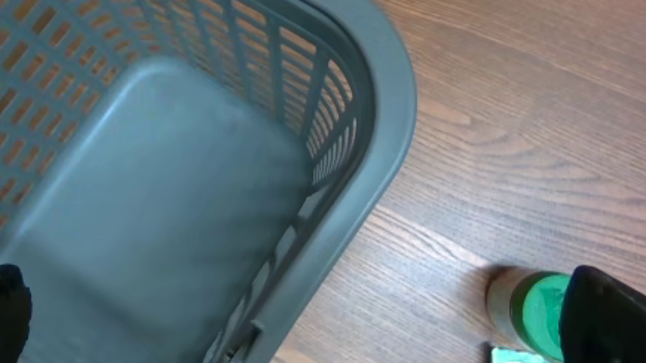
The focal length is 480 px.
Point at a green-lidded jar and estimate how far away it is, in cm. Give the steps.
Pixel: (526, 292)
Edges: (523, 347), (530, 270)
Size in pixels = sqrt((530 - 523)^2 + (347 - 270)^2) = 77 px
Real size: about 6.1 cm
Distance from the camera = focal length * real size / size in pixels = 480 * 6.1 / 77 = 38.0 cm
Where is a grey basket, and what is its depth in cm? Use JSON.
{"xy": [107, 94], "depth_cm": 50.4}
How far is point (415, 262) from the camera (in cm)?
46.9
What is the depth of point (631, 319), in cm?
7.7
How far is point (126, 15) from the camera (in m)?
0.43
